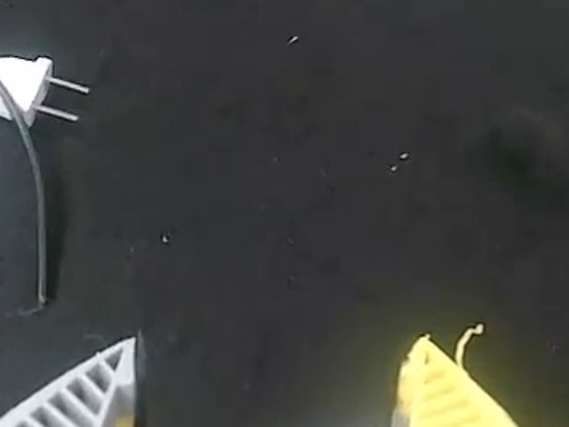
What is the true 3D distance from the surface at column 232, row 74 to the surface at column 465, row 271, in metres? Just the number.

0.106

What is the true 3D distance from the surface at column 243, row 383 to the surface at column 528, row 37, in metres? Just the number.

0.182

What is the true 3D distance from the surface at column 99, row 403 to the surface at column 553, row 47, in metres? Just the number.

0.252

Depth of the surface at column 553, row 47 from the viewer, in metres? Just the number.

0.298

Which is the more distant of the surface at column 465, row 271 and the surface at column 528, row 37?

surface at column 528, row 37

